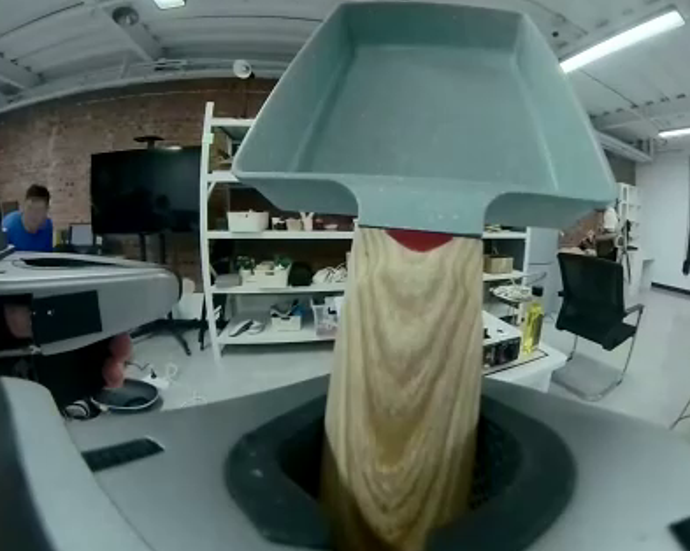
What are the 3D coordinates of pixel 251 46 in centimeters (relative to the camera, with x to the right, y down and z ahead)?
(-112.0, -236.9, 223.6)

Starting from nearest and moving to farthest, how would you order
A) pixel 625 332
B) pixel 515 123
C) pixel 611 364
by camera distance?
pixel 515 123
pixel 625 332
pixel 611 364

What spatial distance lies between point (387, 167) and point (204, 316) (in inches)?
102.13

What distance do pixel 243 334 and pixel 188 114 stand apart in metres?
2.299

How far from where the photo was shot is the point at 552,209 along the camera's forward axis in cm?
9.6

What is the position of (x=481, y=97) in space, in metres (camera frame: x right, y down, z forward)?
(0.088, -0.119, 0.137)

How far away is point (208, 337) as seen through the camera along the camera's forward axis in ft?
8.633

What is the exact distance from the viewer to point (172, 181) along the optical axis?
2.470 m

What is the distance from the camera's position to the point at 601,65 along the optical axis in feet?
4.579

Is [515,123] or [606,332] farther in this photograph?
[606,332]

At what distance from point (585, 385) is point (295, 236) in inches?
101.02

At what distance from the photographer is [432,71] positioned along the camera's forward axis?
6.00 inches

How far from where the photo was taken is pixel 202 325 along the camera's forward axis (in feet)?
7.758

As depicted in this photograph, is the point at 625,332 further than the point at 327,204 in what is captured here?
Yes

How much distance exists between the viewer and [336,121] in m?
0.150

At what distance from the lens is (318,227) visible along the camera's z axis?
2.264 meters

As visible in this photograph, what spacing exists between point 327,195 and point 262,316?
2736 millimetres

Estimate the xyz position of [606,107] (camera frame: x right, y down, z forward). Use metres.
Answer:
(3.566, -2.293, 2.115)

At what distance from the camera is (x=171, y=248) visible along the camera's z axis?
106.33 inches

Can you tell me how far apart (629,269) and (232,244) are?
18.112 ft

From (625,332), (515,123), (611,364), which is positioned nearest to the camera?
(515,123)

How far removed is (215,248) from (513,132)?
2573mm
